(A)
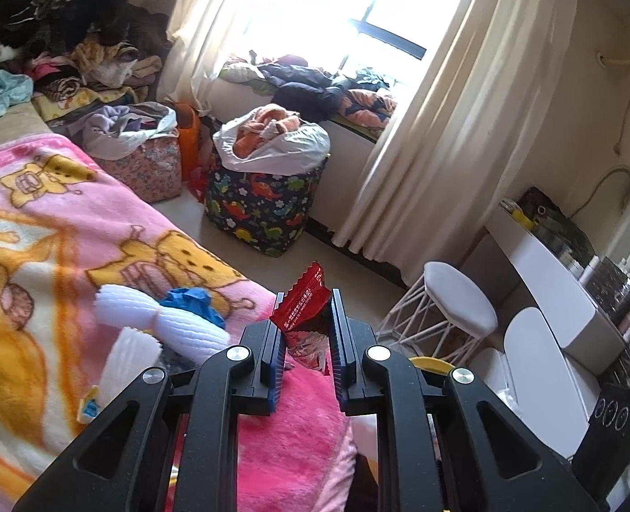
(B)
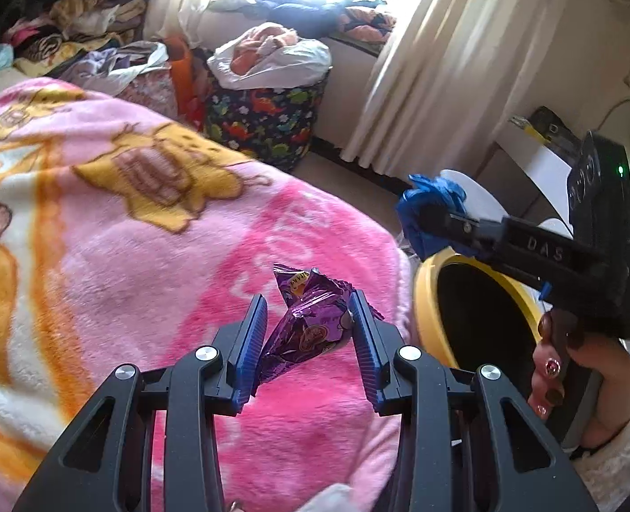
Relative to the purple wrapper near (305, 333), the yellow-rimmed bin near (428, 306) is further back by 4.9 in.
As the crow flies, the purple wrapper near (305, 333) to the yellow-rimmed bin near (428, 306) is 6.5 in.
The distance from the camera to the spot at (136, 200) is 8.5 in.
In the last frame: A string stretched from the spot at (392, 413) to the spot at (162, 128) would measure 14.8 in.
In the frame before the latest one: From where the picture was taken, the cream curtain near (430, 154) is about 44.2 in away.
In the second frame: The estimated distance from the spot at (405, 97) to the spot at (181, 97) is 45.2 in.
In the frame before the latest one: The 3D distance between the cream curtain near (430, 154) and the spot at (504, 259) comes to 28.3 in.
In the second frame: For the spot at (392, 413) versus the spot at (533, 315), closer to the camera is the spot at (392, 413).
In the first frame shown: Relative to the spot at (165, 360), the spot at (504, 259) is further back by 40.5 in.
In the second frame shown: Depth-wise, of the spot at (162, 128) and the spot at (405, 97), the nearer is the spot at (162, 128).
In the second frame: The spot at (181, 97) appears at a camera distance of 46.0 in.
